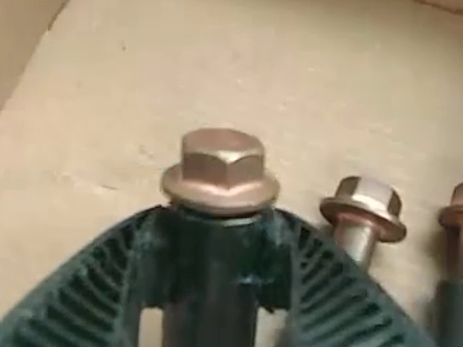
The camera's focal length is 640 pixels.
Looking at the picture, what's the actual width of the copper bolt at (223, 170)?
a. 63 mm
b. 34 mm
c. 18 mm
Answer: c. 18 mm
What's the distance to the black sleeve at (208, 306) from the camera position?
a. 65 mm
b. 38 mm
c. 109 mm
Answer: c. 109 mm
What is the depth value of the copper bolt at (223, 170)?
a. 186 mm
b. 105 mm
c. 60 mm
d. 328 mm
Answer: b. 105 mm
